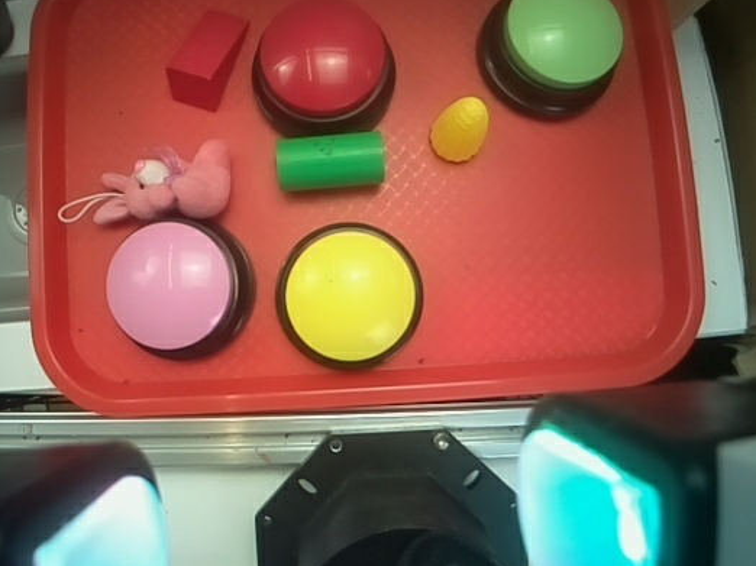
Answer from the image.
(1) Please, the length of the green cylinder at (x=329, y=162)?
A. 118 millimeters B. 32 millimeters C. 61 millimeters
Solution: C
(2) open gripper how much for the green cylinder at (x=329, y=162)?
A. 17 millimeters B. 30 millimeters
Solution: B
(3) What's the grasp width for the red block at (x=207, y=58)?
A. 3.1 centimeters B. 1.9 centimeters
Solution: A
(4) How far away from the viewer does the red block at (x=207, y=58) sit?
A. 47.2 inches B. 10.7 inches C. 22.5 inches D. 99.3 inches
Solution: B
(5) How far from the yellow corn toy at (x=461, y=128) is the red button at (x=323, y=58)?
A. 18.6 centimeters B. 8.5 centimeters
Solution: B
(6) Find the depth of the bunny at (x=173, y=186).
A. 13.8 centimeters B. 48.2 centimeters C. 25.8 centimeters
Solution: C
